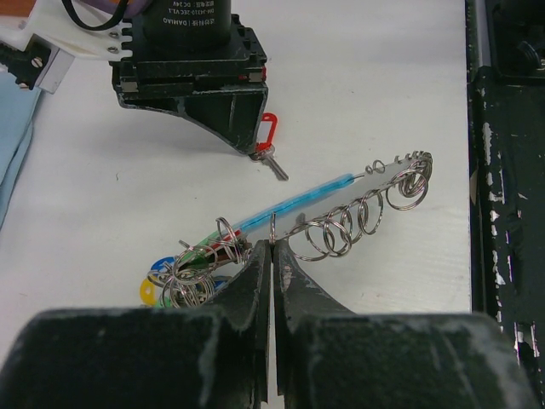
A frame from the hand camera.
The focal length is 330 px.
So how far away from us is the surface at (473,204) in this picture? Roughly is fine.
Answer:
Close to 0.25 m.
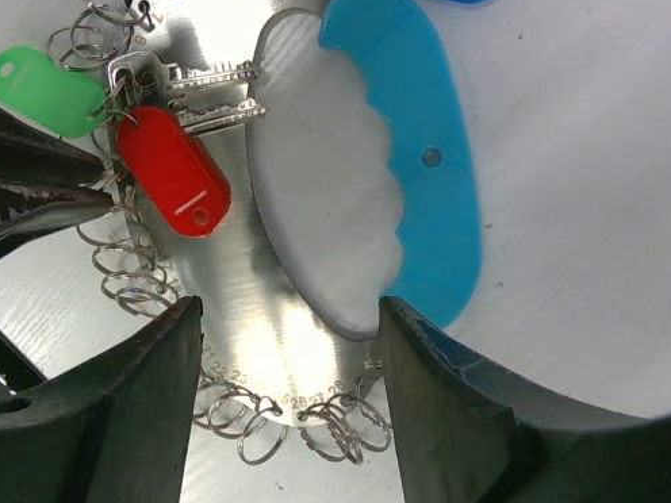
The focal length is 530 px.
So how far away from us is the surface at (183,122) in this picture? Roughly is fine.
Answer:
Close to 0.18 m.
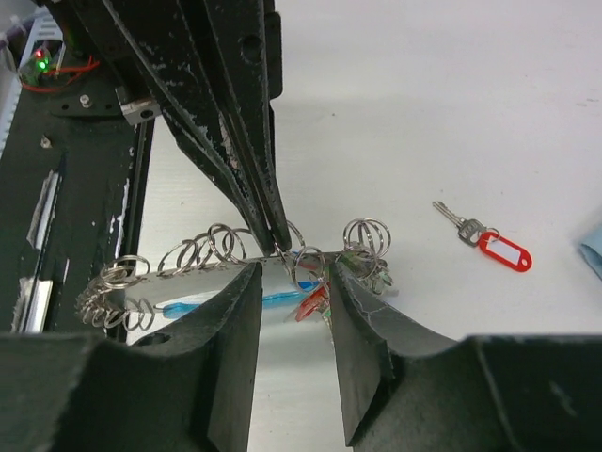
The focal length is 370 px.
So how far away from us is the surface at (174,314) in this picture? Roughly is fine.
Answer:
Close to 0.27 m.
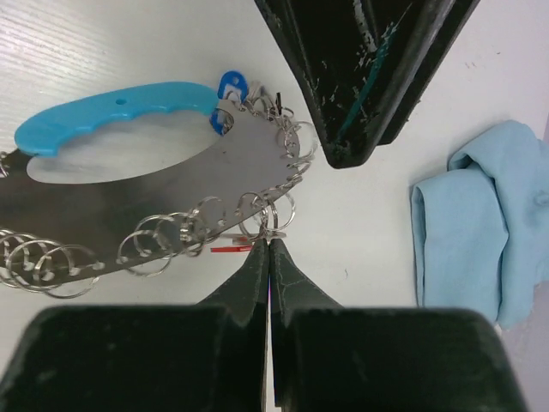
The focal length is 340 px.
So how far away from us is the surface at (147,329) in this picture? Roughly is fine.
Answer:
Close to 0.03 m.
